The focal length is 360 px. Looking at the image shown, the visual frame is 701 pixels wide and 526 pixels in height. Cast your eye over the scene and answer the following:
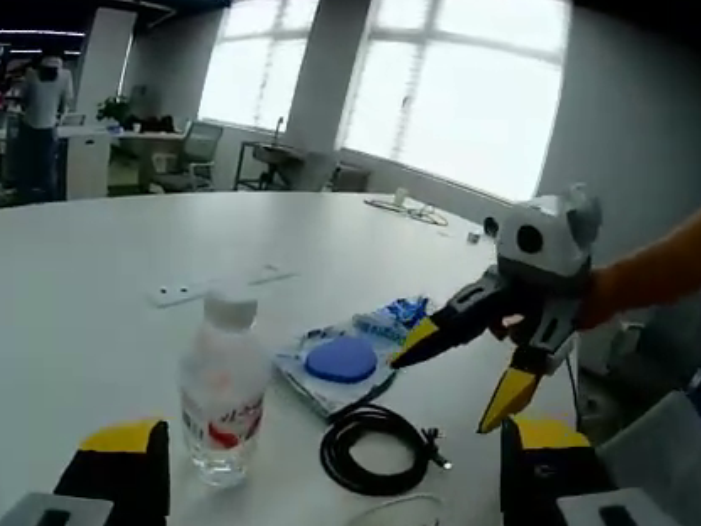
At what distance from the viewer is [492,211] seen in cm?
241.8

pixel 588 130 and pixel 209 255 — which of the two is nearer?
pixel 209 255

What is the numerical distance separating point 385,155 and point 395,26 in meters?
1.231

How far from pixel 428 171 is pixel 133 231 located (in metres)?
2.406

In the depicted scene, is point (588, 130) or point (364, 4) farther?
point (364, 4)

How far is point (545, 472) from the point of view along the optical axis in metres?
0.066

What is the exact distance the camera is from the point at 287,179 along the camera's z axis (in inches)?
125.49

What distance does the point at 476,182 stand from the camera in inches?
98.80

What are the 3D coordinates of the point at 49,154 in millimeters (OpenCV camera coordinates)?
(-2206, -820, 1818)

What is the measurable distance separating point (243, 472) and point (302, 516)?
62 millimetres

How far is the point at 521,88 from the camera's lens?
217.2cm

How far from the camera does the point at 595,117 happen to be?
1.867m

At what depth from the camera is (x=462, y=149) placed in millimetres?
2525

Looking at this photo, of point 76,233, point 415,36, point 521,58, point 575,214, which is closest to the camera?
point 575,214

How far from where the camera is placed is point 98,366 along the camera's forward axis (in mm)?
309

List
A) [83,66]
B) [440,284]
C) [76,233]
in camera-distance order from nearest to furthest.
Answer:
[76,233] < [440,284] < [83,66]

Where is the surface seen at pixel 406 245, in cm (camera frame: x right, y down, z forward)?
(17.9, -5.6, 111.5)

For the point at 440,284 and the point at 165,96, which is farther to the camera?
the point at 165,96

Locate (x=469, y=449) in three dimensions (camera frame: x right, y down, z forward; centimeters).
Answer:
(13.9, 21.2, 35.1)

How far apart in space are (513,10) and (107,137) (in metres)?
3.538

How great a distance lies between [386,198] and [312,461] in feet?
5.880

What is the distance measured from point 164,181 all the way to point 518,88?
2.992 metres

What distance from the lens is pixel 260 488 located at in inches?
9.87
